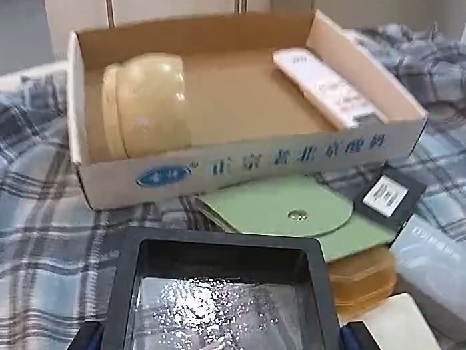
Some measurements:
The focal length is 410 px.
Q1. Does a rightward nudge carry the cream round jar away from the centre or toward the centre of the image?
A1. toward the centre

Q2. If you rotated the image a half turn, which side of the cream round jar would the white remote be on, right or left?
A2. left

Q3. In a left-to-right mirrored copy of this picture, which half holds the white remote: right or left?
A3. left

